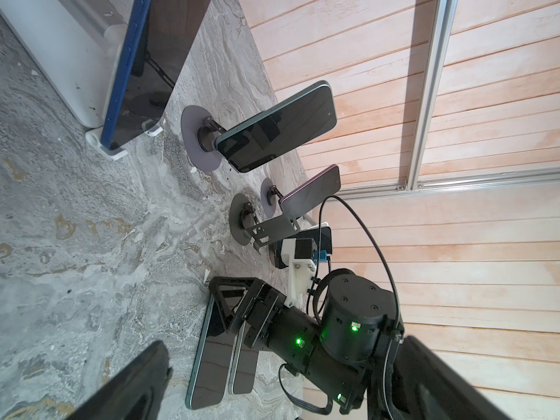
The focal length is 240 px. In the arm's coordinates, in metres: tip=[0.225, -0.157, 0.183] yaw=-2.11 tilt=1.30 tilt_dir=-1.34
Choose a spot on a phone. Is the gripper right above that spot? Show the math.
Phone: pixel (302, 117)
Where the gripper would land: (28, 330)
Error right in the picture: about 0.137 m
Error up in the picture: about 0.205 m
Picture right, in the arm's axes = (cos(yaw), sin(yaw)) = (cos(-2.11), sin(-2.11)) = (-0.513, -0.858)
Picture up, in the arm's axes = (-sin(yaw), cos(yaw)) = (0.858, -0.513)
Move = error right * picture right + error up * picture up = 0.137 * (-0.513, -0.858) + 0.205 * (0.858, -0.513) = (0.106, -0.223) m
Goal = tip + move = (0.225, -0.157) + (0.106, -0.223) = (0.331, -0.380) m
Distance to move = sqrt(0.106^2 + (-0.223)^2) = 0.247 m
Lined up (within 0.02 m)? 0.247 >= 0.02, so no
